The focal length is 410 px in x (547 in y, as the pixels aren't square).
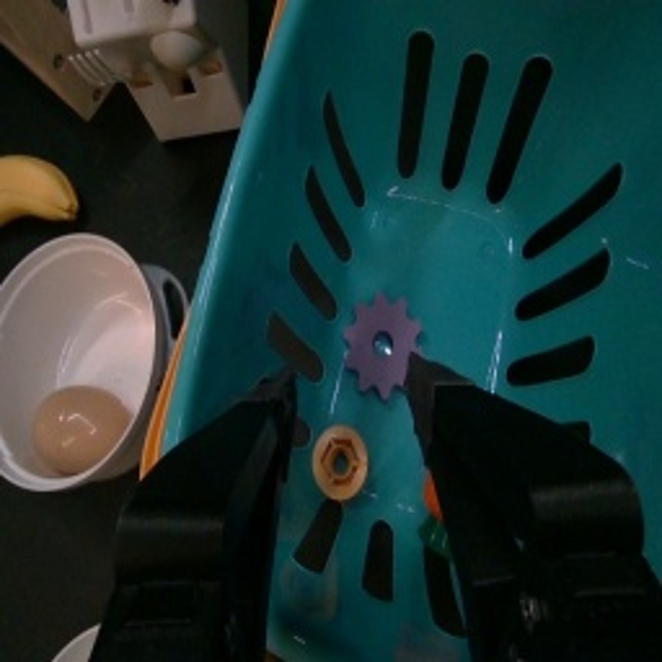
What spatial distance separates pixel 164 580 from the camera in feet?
0.229

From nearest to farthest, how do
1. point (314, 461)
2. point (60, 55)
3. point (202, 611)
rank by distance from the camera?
point (202, 611), point (314, 461), point (60, 55)

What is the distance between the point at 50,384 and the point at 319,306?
0.636 feet

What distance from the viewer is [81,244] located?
9.96 inches

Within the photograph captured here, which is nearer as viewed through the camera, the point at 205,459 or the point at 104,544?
the point at 205,459

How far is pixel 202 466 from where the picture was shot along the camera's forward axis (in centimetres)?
8.3

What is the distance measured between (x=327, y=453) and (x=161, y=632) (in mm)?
179

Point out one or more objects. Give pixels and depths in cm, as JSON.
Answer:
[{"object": "purple gear", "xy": [384, 342], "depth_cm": 26.4}]

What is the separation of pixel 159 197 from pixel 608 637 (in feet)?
1.128

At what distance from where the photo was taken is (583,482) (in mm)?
72

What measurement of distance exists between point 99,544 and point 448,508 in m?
0.256

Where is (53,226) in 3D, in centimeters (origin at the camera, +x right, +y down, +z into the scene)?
(-23.3, -6.4, 33.5)

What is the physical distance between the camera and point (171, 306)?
9.89 inches

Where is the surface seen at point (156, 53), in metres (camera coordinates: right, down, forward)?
(-0.112, -0.131, 0.254)

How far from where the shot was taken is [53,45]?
0.313 m

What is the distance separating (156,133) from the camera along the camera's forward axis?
330 mm

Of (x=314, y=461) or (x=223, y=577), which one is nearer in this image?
(x=223, y=577)

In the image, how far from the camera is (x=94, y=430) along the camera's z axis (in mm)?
246
